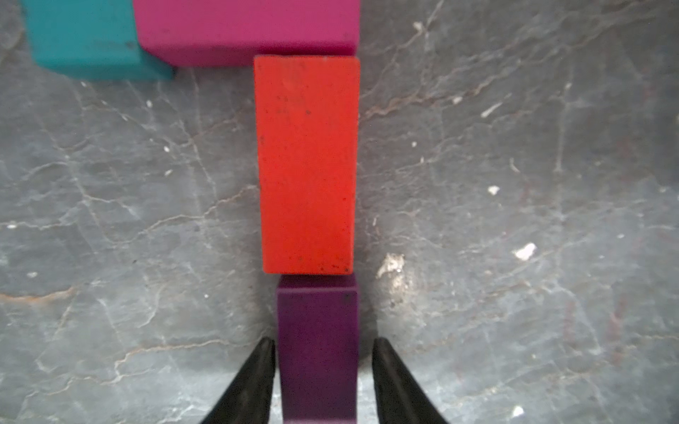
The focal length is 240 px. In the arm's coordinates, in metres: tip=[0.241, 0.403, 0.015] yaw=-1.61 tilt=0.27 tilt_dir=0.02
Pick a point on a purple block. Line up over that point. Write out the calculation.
Purple block: at (318, 315)
Going straight down, the gripper lands at: (330, 348)
Offset right in the picture ≈ -0.004 m
Offset up in the picture ≈ 0.024 m
Picture right, in the arm's axes = (cos(yaw), sin(yaw)) = (cos(-1.61), sin(-1.61)) = (-0.039, -0.999)
Picture up, in the arm's axes = (-sin(yaw), cos(yaw)) = (0.999, -0.039)
Move = offset right × picture right + offset up × picture up = -0.004 × (-0.039, -0.999) + 0.024 × (0.999, -0.039) = (0.024, 0.003) m
New position = tip + move = (0.241, 0.403) + (0.024, 0.003) = (0.265, 0.406) m
Length of the move = √(0.024² + 0.003²) = 0.024 m
Lined up before the move (within 0.02 m)? 0.024 ≥ 0.02, so no
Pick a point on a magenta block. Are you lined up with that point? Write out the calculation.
Magenta block: at (245, 26)
Going straight down, the gripper lands at: (330, 348)
Offset right in the picture ≈ -0.023 m
Offset up in the picture ≈ 0.101 m
Picture right, in the arm's axes = (cos(yaw), sin(yaw)) = (cos(-1.61), sin(-1.61)) = (-0.039, -0.999)
Picture up, in the arm's axes = (-sin(yaw), cos(yaw)) = (0.999, -0.039)
Move = offset right × picture right + offset up × picture up = -0.023 × (-0.039, -0.999) + 0.101 × (0.999, -0.039) = (0.102, 0.019) m
New position = tip + move = (0.241, 0.403) + (0.102, 0.019) = (0.343, 0.422) m
Length of the move = √(0.102² + 0.019²) = 0.104 m
Lined up (within 0.02 m)? 0.104 ≥ 0.02, so no
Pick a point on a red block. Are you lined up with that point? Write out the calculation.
Red block: at (307, 165)
Going straight down, the gripper lands at: (330, 348)
Offset right in the picture ≈ -0.007 m
Offset up in the picture ≈ 0.068 m
Picture right, in the arm's axes = (cos(yaw), sin(yaw)) = (cos(-1.61), sin(-1.61)) = (-0.039, -0.999)
Picture up, in the arm's axes = (-sin(yaw), cos(yaw)) = (0.999, -0.039)
Move = offset right × picture right + offset up × picture up = -0.007 × (-0.039, -0.999) + 0.068 × (0.999, -0.039) = (0.068, 0.004) m
New position = tip + move = (0.241, 0.403) + (0.068, 0.004) = (0.309, 0.407) m
Length of the move = √(0.068² + 0.004²) = 0.068 m
Lined up (within 0.02 m)? 0.068 ≥ 0.02, so no
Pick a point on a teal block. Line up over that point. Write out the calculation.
Teal block: at (84, 36)
Going straight down, the gripper lands at: (330, 348)
Offset right in the picture ≈ -0.067 m
Offset up in the picture ≈ 0.099 m
Picture right, in the arm's axes = (cos(yaw), sin(yaw)) = (cos(-1.61), sin(-1.61)) = (-0.039, -0.999)
Picture up, in the arm's axes = (-sin(yaw), cos(yaw)) = (0.999, -0.039)
Move = offset right × picture right + offset up × picture up = -0.067 × (-0.039, -0.999) + 0.099 × (0.999, -0.039) = (0.102, 0.063) m
New position = tip + move = (0.241, 0.403) + (0.102, 0.063) = (0.343, 0.466) m
Length of the move = √(0.102² + 0.063²) = 0.120 m
Lined up before the move (within 0.02 m)? 0.120 ≥ 0.02, so no
